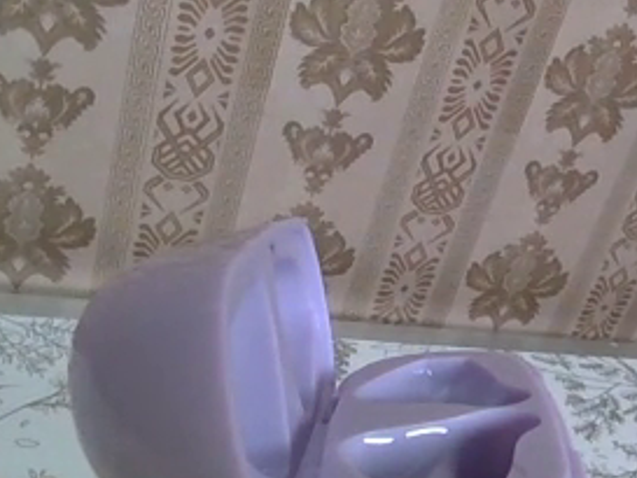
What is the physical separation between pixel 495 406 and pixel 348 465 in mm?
16

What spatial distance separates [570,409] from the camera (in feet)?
1.653

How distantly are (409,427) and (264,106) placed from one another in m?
0.404

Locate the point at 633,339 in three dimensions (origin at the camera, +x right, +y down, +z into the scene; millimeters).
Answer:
(217, 70, 608)

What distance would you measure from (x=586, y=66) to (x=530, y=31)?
0.041m

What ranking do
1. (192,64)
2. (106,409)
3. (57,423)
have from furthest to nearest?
(192,64) > (57,423) > (106,409)

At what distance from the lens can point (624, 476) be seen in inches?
18.36

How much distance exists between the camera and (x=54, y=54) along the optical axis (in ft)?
1.434

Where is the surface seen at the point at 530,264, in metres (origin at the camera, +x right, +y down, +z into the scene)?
(0.132, 0.016, 0.555)

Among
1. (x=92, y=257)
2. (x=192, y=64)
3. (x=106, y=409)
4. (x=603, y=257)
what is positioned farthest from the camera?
(x=603, y=257)

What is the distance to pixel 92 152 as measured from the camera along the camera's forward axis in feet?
1.538

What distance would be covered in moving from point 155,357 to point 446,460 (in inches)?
0.96

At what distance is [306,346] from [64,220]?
1.403 feet

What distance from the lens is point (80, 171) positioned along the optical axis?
0.474 meters

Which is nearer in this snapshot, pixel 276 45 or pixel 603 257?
pixel 276 45

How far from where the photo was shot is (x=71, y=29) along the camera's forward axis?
0.431 metres

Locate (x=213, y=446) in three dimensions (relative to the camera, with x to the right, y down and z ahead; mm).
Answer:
(-7, 14, 66)

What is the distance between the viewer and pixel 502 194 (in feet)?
1.711

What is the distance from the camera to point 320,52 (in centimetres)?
45.4

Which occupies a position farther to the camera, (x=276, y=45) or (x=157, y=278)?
(x=276, y=45)

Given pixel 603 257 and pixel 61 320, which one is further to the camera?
pixel 603 257

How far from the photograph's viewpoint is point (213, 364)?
2.58 inches
